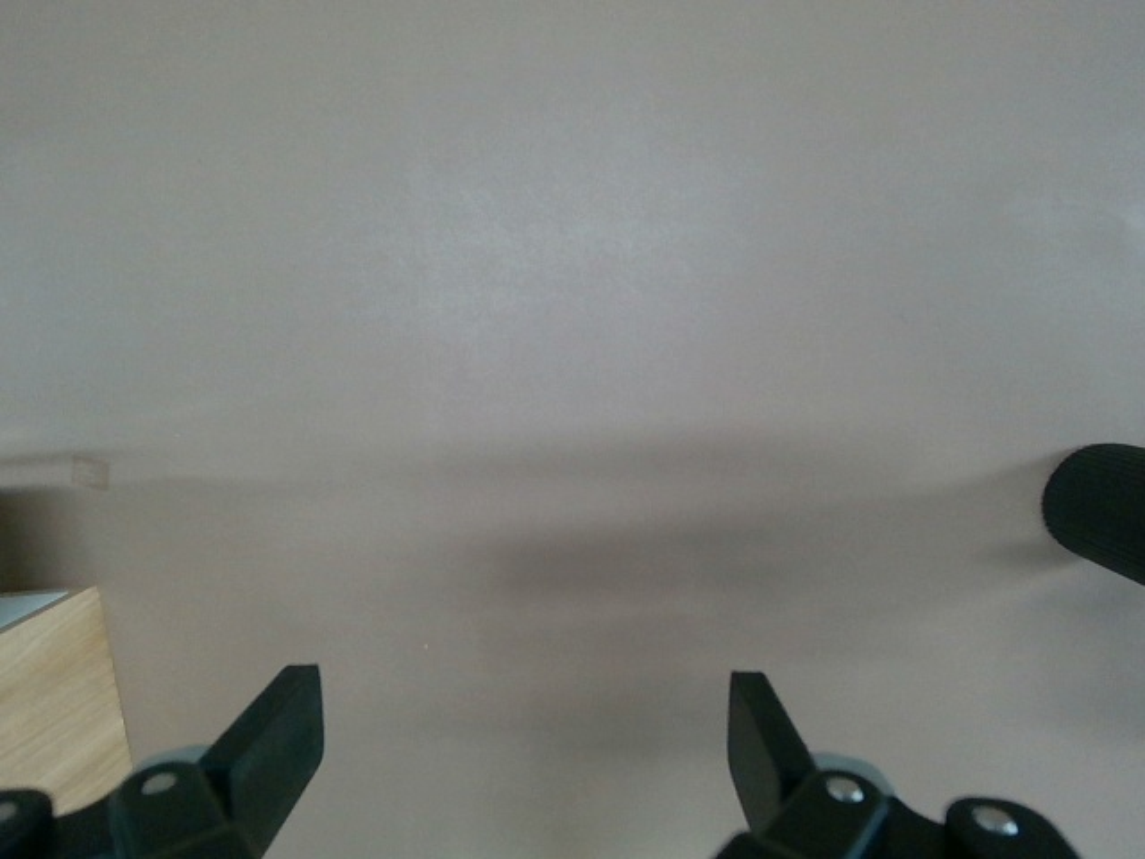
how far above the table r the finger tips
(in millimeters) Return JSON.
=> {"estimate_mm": 389}
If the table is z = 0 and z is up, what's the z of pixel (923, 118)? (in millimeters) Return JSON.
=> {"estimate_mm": 0}
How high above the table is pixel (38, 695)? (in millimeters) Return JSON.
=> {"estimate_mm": 73}
